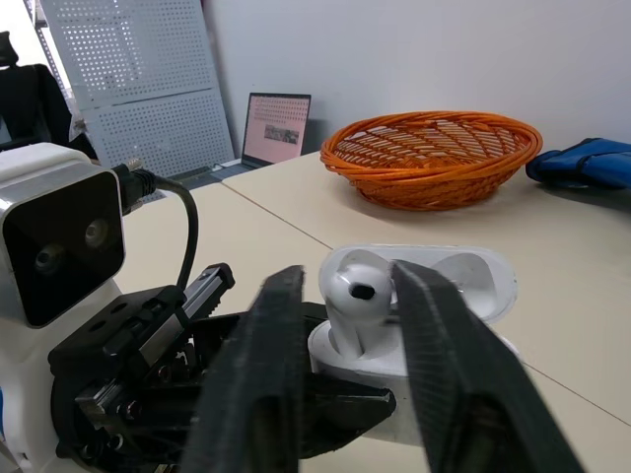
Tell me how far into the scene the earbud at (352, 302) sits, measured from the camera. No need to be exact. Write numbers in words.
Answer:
Ten centimetres.
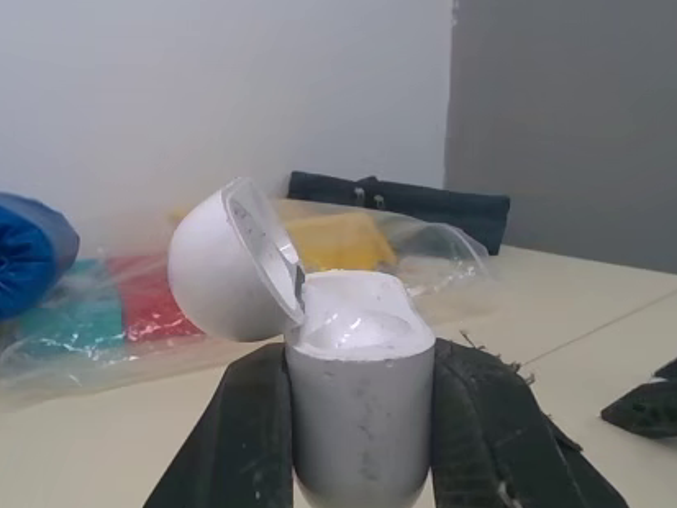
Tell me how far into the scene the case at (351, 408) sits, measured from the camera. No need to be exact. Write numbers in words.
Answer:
Eight centimetres.
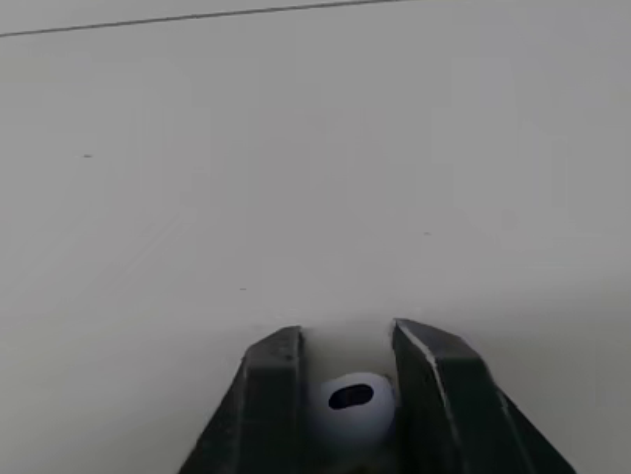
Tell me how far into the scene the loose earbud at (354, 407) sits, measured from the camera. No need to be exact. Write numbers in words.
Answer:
Eight centimetres.
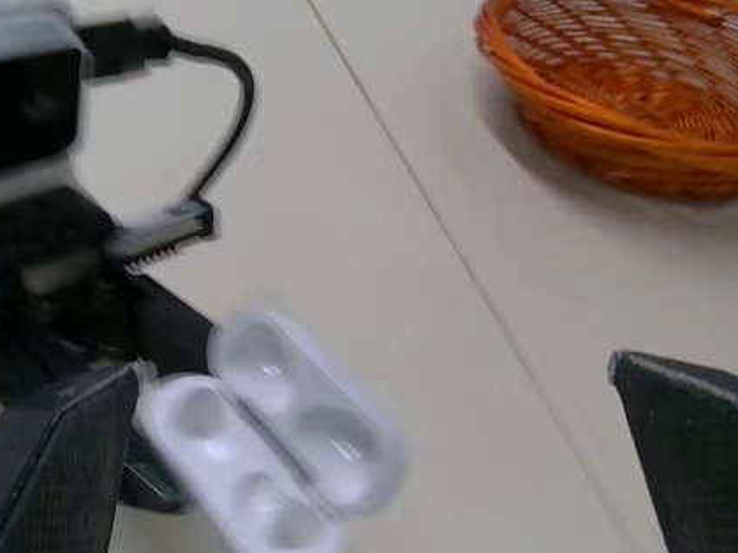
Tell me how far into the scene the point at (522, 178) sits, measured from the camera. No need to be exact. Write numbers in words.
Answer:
Fifty-one centimetres.
